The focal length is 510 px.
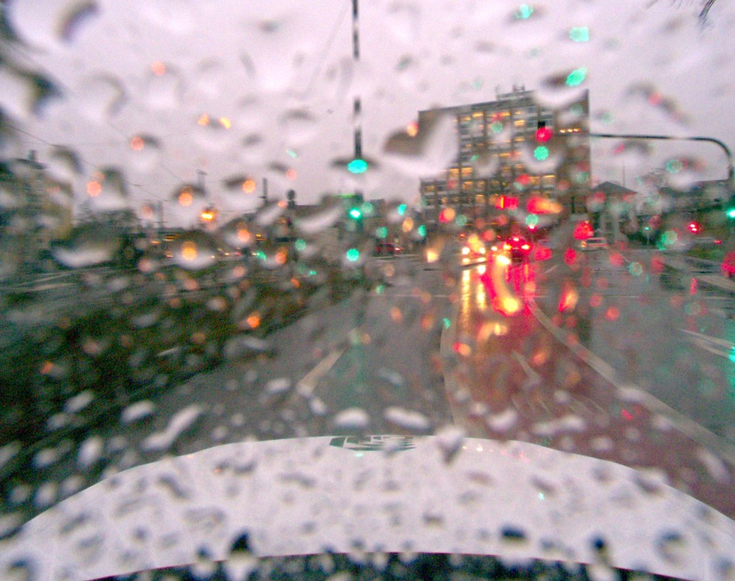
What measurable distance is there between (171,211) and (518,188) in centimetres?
5175

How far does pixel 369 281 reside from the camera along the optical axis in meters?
17.7

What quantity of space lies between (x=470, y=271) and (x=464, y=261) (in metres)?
0.65

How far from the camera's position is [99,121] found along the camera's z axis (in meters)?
4.91

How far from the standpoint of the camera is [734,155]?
1842 cm

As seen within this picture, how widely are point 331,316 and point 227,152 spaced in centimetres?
1535

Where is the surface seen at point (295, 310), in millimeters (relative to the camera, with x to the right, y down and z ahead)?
(-1513, 387, 10769)

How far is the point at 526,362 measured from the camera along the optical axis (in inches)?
265

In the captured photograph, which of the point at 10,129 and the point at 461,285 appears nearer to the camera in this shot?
the point at 10,129

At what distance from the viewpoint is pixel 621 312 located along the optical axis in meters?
54.4

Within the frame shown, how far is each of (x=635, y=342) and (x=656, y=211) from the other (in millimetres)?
51949

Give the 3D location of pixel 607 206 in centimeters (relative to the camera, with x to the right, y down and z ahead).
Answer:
(2569, -893, 5434)

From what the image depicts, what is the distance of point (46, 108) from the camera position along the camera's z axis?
480 centimetres

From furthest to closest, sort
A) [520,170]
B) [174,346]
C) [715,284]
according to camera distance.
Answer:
1. [520,170]
2. [715,284]
3. [174,346]

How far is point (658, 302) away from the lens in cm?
5316

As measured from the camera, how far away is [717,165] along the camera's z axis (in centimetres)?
4904

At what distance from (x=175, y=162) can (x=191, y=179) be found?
97 centimetres

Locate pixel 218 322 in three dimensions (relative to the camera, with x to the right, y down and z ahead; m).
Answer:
(-2.41, 0.48, 8.36)

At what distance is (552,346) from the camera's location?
299 inches

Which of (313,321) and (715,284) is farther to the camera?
(715,284)

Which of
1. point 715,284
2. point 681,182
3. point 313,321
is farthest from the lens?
point 681,182

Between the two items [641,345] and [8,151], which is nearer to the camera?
[8,151]

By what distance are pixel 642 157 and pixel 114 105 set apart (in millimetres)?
57518
